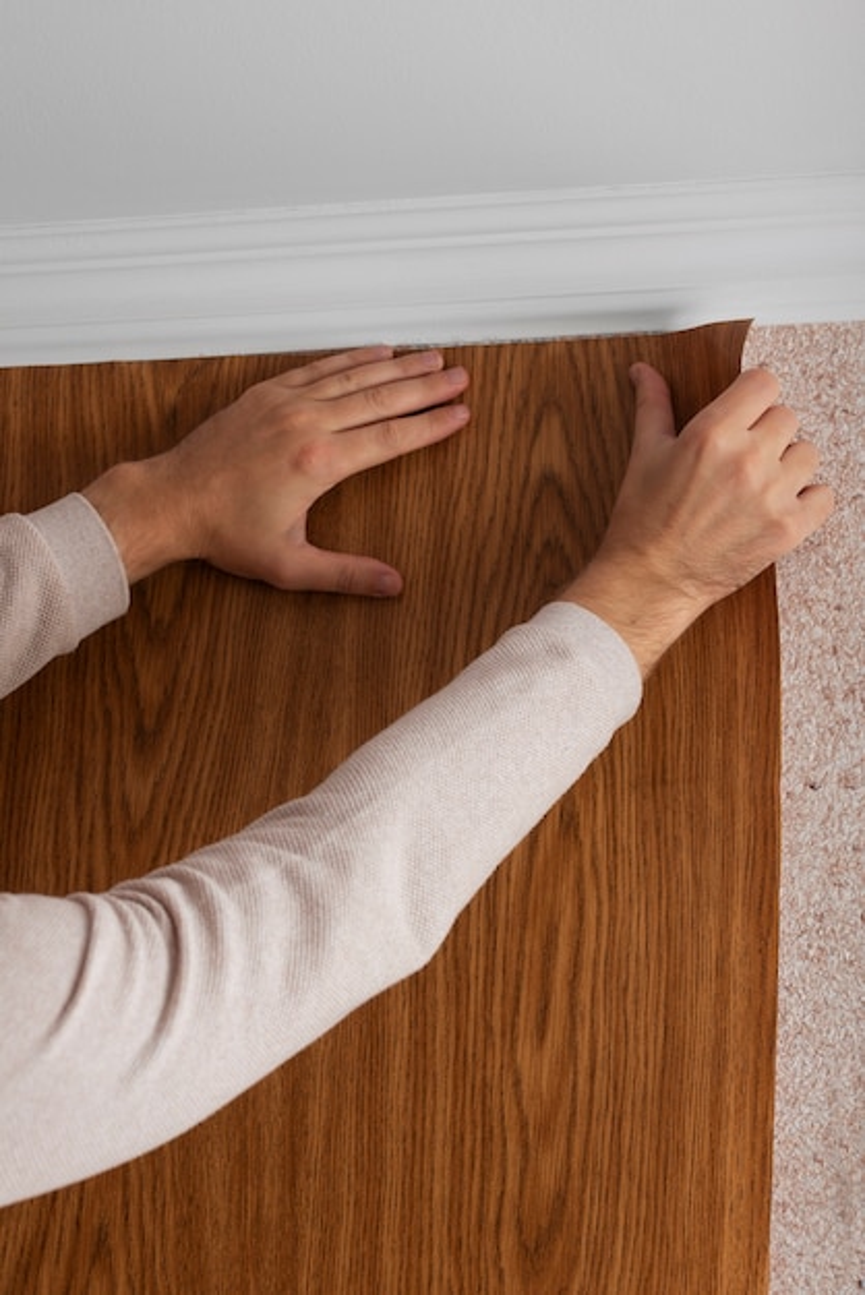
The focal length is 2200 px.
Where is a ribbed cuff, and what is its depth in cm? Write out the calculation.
Location: (83, 561)
Edge pixels: (61, 499), (108, 621)
Size in pixels = √((108 − 61)² + (621 − 499)²) = 131 px
Real size ≈ 7.3 cm
Depth = focal length × real size ÷ size in pixels = 2200 × 7.3 ÷ 131 = 122.6 cm
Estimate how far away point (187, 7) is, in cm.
112.1
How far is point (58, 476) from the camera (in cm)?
133.3
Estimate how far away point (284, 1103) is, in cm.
124.6
